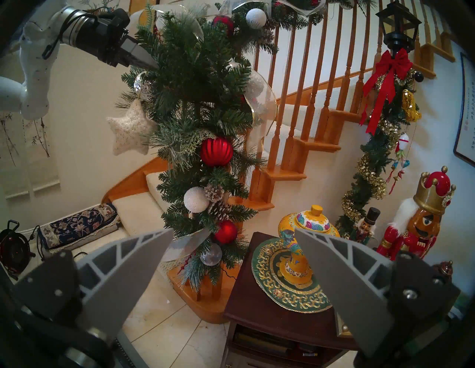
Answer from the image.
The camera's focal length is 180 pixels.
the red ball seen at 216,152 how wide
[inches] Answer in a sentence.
The breadth of the red ball seen at 216,152 is about 2.9 inches.
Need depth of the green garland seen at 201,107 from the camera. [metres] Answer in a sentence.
The camera sees the green garland seen at 201,107 at a depth of 0.416 metres.
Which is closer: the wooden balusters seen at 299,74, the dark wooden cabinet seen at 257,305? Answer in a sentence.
Checking the wooden balusters seen at 299,74 against the dark wooden cabinet seen at 257,305, the one with less depth is the dark wooden cabinet.
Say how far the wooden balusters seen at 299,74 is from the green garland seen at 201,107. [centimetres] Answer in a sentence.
The green garland seen at 201,107 lies at a distance from the wooden balusters seen at 299,74 of about 75.0 centimetres.
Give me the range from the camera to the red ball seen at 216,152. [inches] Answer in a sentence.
The red ball seen at 216,152 has a depth from the camera of 15.5 inches.
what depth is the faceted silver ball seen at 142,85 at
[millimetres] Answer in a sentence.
The camera sees the faceted silver ball seen at 142,85 at a depth of 405 millimetres.
